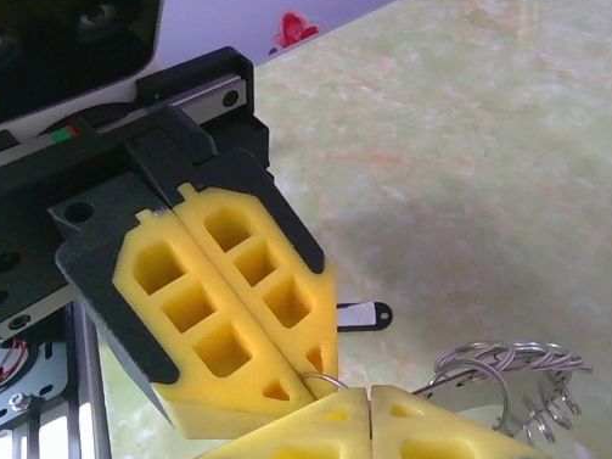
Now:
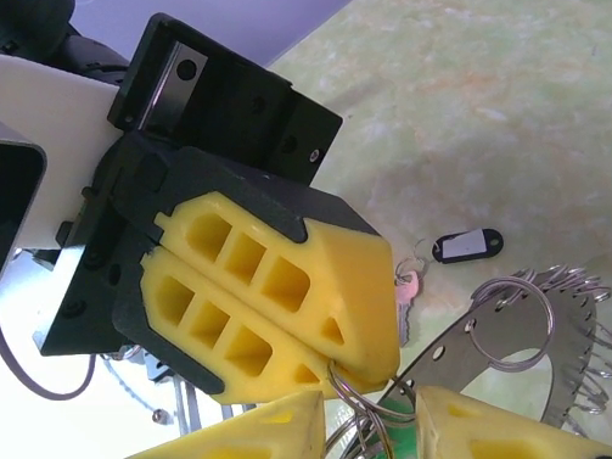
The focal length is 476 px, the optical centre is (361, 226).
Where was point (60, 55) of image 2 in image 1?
moved
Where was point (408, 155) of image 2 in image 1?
[311, 219]
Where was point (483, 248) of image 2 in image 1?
[373, 321]
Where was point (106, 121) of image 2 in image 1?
moved
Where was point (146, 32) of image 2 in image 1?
moved
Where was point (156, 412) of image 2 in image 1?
out of view
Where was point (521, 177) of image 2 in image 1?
[414, 256]
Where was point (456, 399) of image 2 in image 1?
on the gripper
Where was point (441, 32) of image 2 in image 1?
[355, 107]
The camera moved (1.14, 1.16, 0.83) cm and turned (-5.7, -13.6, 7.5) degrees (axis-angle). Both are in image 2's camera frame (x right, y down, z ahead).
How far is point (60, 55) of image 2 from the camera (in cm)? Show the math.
Same point in image 1: it moved, so can't triangulate
Depth ≈ 17.0 cm
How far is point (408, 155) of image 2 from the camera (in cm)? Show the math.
Same point in image 1: (311, 219)
Lens distortion: small
Corrected for the turn = (311, 219) rotated by (5.7, 13.6, -7.5) degrees = (421, 170)
Parallax in y = 170 - 155 = 15 px
Pixels from centre = 170 - 226 = -56 px
Depth = (focal length * move down - pixels from centre * move ahead) / parallax = (476 * 1.16 - (-56) * 0.83) / 15 = (552.16 - (-46.48)) / 15 = 598.64 / 15 = 39.9 cm
